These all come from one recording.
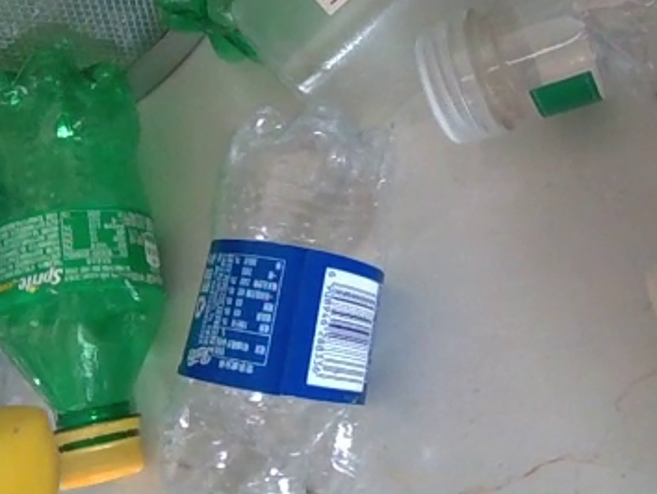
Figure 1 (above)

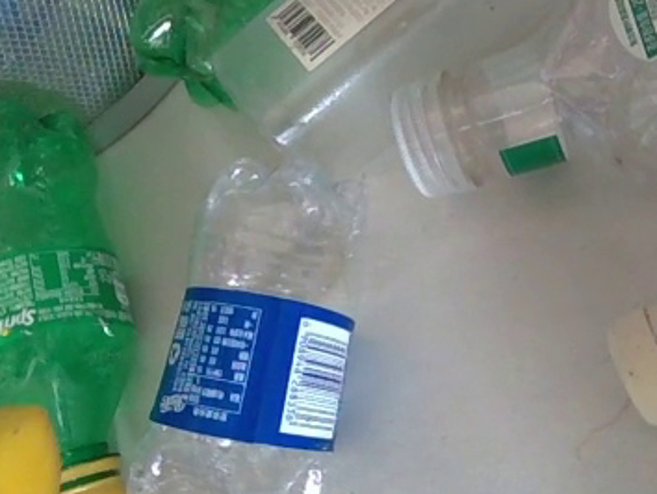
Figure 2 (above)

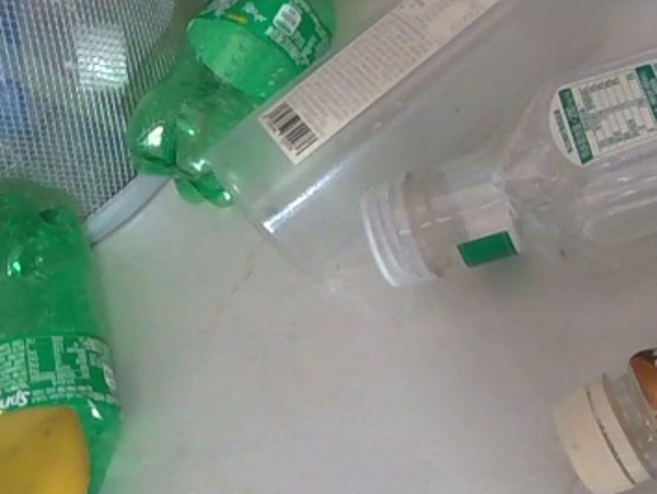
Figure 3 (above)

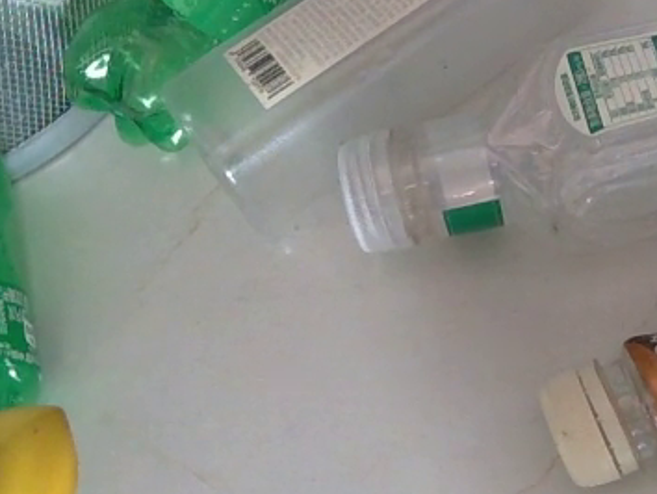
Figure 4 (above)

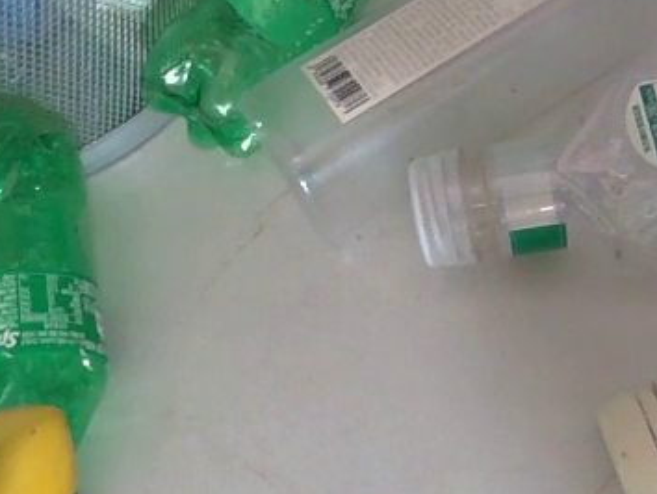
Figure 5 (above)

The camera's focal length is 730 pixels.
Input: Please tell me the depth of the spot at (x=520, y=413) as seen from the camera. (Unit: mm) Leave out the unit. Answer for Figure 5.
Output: 246
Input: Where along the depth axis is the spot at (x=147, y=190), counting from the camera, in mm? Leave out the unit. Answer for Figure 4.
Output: 313
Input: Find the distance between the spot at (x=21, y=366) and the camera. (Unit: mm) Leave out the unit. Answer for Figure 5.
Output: 250
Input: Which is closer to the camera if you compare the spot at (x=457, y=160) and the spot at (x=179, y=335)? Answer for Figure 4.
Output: spot at (x=457, y=160)
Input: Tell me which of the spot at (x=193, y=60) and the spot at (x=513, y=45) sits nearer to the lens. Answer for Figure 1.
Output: spot at (x=513, y=45)
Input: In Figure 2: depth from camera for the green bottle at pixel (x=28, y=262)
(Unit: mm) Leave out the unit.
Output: 265
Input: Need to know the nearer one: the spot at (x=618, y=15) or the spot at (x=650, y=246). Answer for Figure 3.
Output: spot at (x=650, y=246)
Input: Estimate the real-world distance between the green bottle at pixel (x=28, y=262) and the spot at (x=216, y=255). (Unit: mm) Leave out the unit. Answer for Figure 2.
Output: 80
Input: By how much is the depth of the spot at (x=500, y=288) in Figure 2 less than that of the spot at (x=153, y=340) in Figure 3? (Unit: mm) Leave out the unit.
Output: 91
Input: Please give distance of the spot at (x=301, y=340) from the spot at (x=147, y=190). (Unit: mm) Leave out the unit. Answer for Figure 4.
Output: 101
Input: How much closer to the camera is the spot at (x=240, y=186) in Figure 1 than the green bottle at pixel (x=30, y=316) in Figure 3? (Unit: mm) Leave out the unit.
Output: 72
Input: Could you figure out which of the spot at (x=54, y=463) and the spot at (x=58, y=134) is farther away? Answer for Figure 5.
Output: spot at (x=58, y=134)
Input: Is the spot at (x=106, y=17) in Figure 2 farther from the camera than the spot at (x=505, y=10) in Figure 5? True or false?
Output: True
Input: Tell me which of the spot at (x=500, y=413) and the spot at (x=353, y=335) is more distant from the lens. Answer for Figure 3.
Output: spot at (x=353, y=335)
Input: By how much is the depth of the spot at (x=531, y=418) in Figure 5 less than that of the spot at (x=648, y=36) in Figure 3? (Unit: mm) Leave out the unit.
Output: 54
